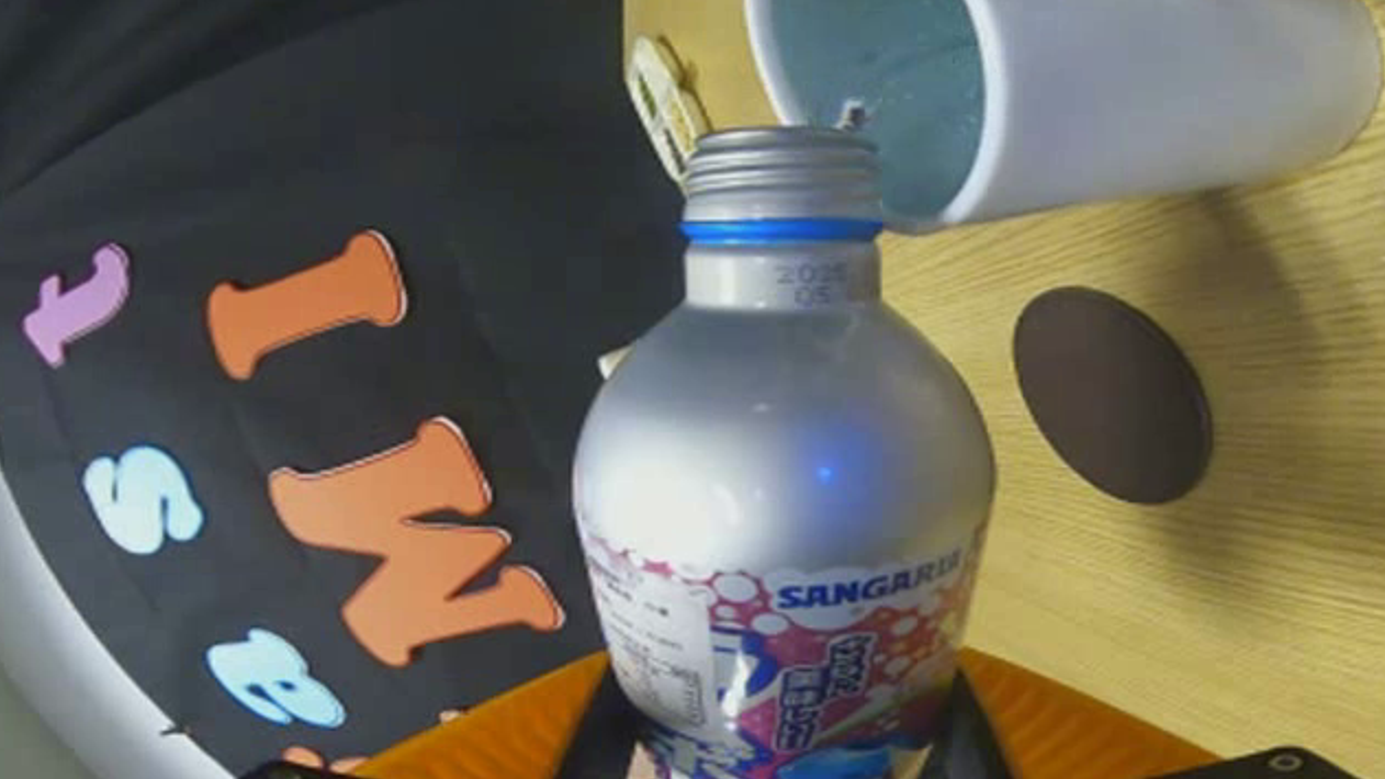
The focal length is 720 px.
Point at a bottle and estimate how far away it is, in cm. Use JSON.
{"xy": [786, 459], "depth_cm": 8.6}
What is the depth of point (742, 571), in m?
0.09
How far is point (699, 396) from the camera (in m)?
0.09
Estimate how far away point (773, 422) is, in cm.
8.7
